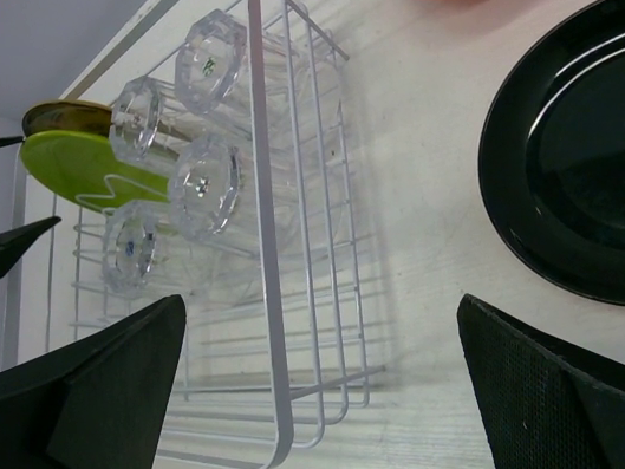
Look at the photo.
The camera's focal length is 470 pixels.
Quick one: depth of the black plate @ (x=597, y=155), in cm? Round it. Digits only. 23
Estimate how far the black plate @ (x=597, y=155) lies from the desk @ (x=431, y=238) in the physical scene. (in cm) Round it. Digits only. 10
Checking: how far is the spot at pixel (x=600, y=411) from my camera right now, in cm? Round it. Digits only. 7
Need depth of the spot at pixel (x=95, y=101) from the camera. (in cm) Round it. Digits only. 69
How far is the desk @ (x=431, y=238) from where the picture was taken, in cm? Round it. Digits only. 29
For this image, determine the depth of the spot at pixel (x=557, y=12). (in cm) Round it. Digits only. 26
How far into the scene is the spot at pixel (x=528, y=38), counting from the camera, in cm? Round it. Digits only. 27
